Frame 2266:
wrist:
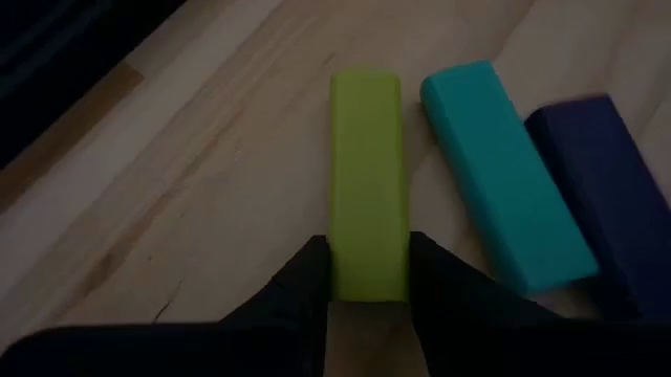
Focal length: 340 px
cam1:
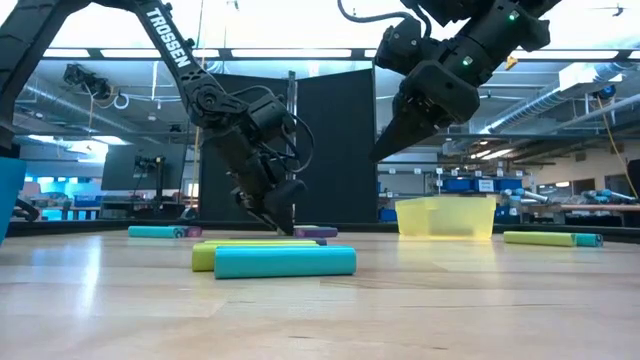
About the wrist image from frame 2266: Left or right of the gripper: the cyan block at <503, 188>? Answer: right
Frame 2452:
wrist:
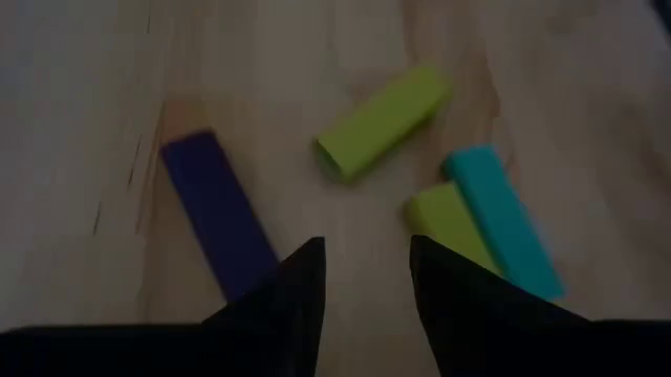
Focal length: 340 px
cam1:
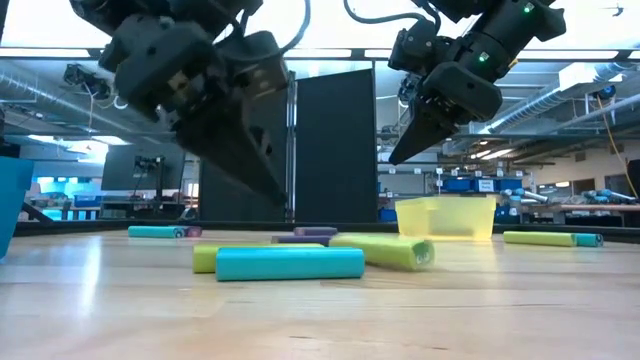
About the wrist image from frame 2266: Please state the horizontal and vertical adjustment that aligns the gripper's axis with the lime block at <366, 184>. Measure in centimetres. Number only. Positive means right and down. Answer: (-0.2, -2.4)
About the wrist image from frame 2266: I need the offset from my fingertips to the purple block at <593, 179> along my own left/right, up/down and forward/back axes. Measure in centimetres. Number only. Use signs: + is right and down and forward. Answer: (6.1, -2.7, -0.7)
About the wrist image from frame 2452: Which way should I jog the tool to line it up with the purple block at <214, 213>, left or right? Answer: left
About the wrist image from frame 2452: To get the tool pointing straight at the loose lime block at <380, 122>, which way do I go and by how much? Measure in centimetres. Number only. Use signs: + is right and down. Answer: (1.0, -3.1)
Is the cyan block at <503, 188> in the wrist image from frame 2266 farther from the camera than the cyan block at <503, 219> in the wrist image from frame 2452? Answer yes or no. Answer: no
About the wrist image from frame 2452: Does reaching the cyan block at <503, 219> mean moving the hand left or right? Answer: right
